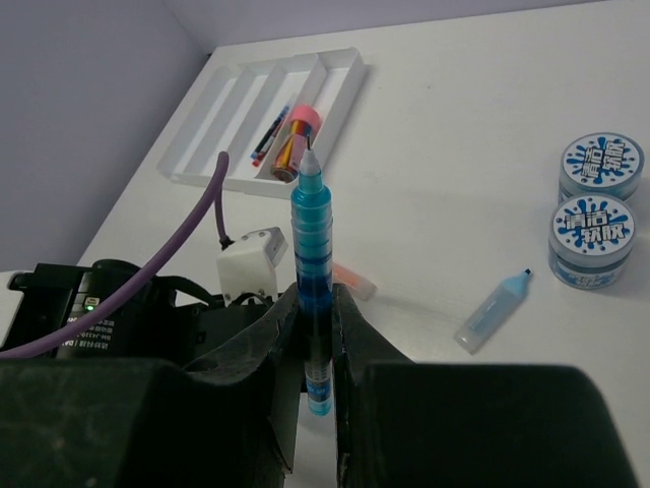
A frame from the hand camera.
[request] As seen in the photo, which lies farther from the camera: the point at 595,235 or the point at 253,108?
[reply] the point at 253,108
[request] Which has the larger distance to the camera, the point at 77,34 or the point at 160,295?
[reply] the point at 77,34
[request] How much extra distance from the camera does the point at 95,124 have compared with the point at 488,326?
[reply] 398 mm
[request] Distance of the point at 325,145 from the lens?
[reply] 593 mm
[request] What is the direct line distance between the point at 77,34 and the point at 595,235?
[reply] 894 mm
[request] So how far is the point at 488,326 from the point at 160,295?
[reply] 298 mm
[request] How far is it from the point at 325,145 over to the point at 95,124?
[reply] 509 mm
